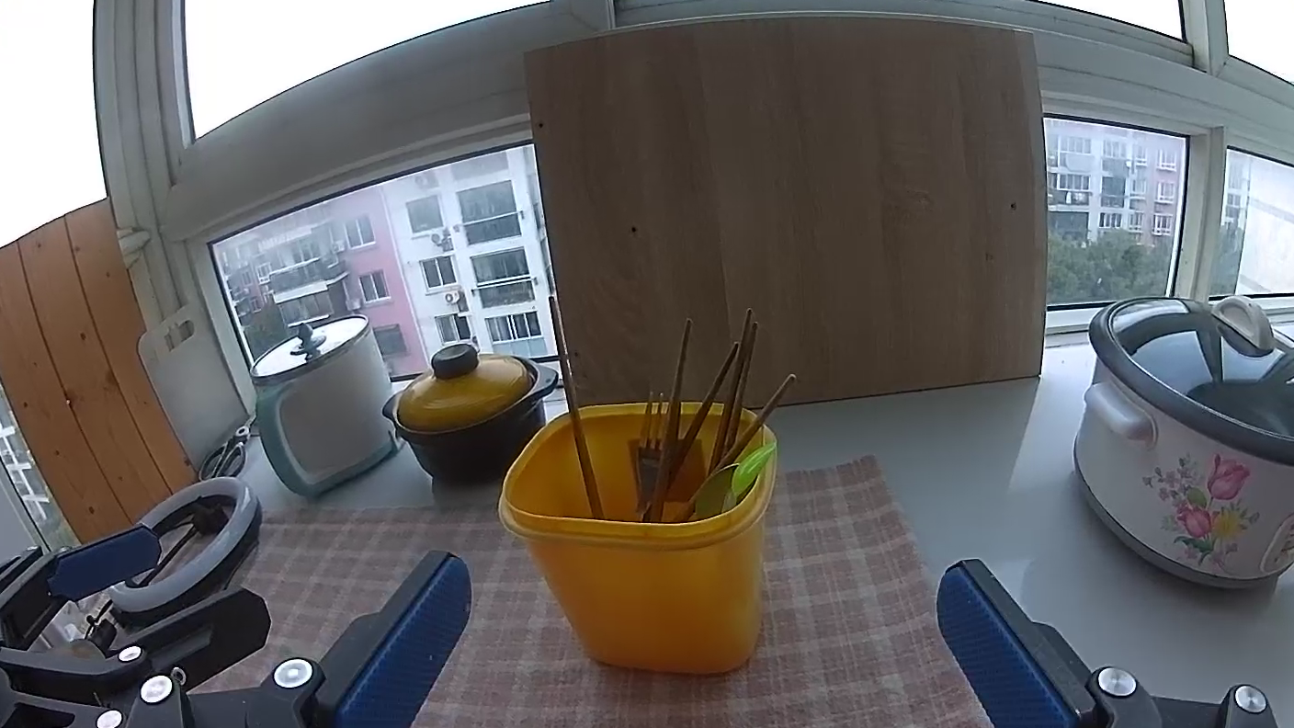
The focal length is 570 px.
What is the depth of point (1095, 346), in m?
0.359
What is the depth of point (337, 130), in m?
0.518
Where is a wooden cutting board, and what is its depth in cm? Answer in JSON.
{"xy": [840, 176], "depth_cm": 52.7}
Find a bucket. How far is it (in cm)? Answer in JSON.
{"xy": [651, 596], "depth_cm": 28.1}
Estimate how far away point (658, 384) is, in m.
0.608
